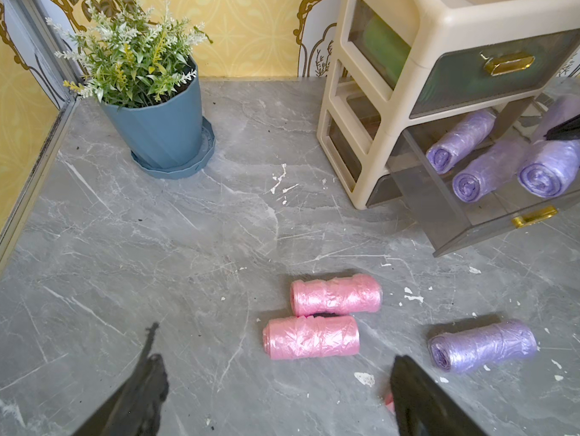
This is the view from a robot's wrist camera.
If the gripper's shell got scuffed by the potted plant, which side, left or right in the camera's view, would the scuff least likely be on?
right
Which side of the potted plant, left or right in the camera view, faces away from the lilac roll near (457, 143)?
left
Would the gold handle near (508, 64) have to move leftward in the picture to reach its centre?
yes
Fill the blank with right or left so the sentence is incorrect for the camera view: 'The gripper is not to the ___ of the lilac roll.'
left
